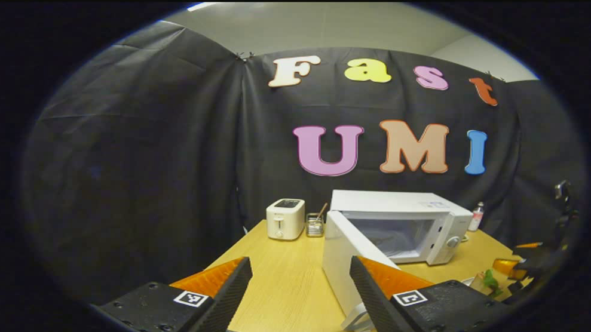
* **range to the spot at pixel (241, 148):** 96.1 cm
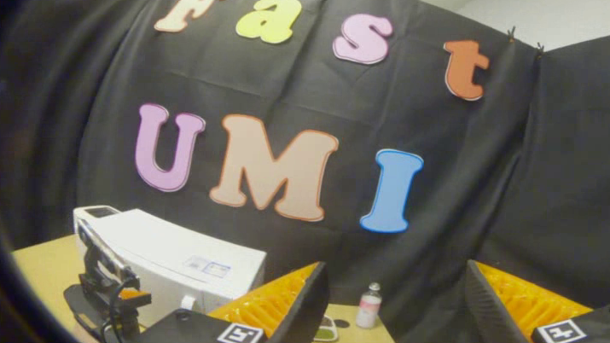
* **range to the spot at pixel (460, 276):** 82.4 cm
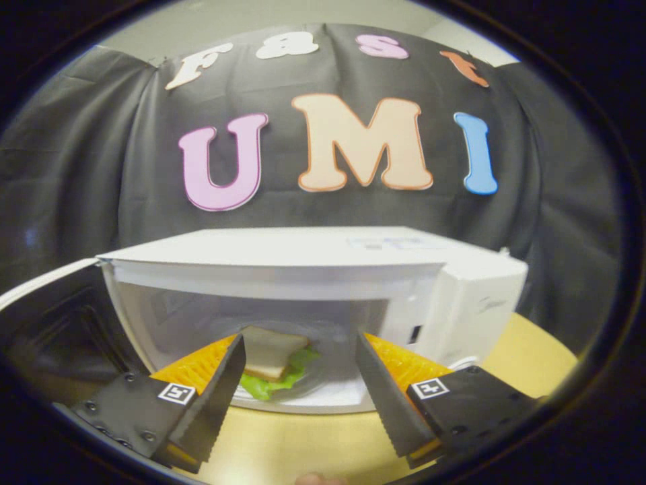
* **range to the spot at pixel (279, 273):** 14.6 cm
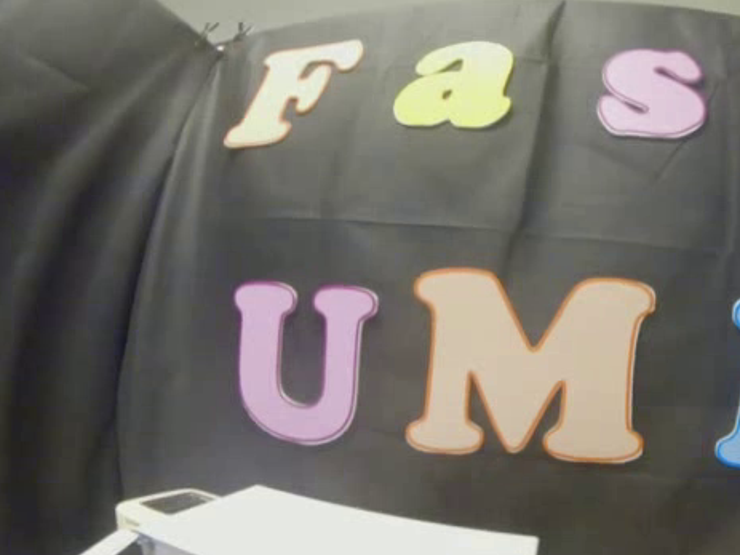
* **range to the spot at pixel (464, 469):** 71.5 cm
